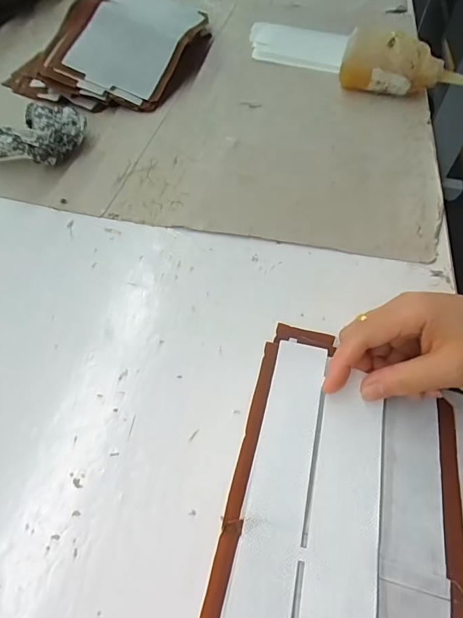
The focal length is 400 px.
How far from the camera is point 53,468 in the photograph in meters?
0.245

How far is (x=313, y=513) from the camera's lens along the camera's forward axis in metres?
0.222

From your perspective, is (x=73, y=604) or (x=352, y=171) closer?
(x=73, y=604)

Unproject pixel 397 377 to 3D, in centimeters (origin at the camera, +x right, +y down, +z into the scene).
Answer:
(9.8, 4.0, 24.0)

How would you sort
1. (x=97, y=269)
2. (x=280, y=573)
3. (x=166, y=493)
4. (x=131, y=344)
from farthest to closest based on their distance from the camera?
(x=97, y=269) → (x=131, y=344) → (x=166, y=493) → (x=280, y=573)

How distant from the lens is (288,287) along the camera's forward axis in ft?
1.072

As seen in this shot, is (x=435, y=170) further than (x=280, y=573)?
Yes

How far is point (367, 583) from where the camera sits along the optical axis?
20.7 cm

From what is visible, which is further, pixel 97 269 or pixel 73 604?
pixel 97 269

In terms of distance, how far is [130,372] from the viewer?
0.926 ft

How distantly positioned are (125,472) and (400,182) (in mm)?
354

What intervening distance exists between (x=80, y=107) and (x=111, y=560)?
0.467m

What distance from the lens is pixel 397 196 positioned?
0.383 m

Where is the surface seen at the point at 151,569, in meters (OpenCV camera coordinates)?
(-0.043, 0.138, 0.218)

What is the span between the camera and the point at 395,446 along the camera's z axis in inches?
9.79

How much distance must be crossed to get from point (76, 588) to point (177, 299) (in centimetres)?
19.0

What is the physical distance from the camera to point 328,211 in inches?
14.71

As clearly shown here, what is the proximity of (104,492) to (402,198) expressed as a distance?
34.6 cm

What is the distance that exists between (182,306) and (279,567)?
182 millimetres

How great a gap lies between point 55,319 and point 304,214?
23.3 centimetres

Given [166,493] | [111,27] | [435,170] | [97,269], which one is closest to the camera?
[166,493]

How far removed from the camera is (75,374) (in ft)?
0.922

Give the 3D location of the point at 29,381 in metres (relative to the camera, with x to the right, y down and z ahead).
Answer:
(-0.138, 0.049, 0.276)
